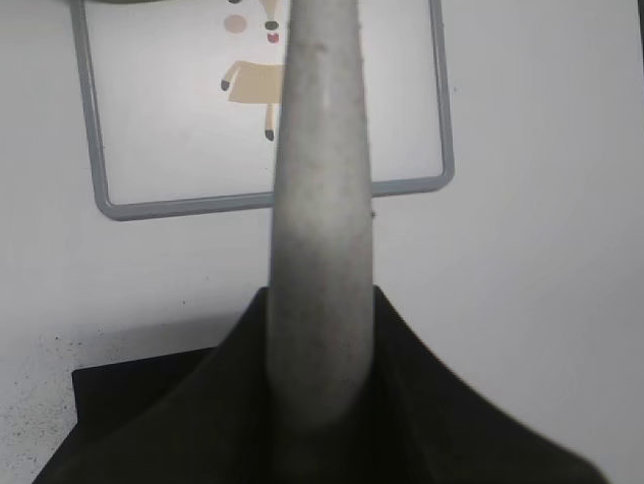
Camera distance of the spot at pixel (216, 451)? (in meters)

That's 0.06 m.

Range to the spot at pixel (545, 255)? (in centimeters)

35 cm from the camera.

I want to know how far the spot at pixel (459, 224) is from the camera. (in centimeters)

Maybe 34 cm.

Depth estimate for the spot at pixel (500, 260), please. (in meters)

Approximately 0.34 m.

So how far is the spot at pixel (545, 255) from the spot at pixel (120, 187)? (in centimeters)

Roughly 28 cm.

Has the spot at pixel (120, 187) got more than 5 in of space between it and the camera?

Yes

